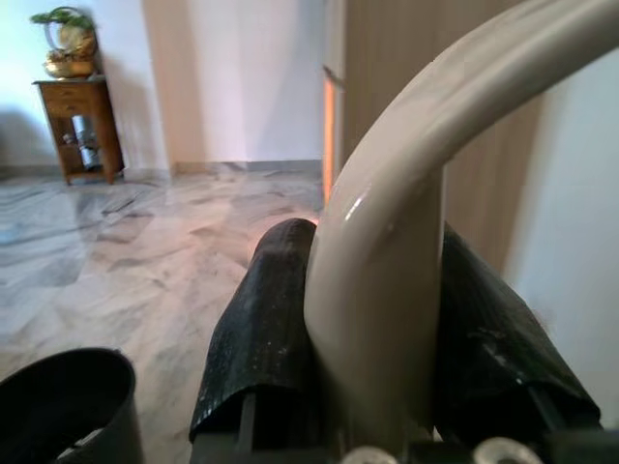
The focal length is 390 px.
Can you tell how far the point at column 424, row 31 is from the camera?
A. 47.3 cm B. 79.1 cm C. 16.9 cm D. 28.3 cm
B.
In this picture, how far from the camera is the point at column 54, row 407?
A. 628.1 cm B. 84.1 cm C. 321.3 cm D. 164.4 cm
B.
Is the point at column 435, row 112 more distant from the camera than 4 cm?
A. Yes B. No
A.
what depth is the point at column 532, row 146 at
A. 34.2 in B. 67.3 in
A.
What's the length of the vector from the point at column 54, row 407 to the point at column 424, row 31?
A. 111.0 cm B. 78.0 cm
A.
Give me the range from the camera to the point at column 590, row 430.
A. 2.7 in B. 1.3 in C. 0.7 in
A.
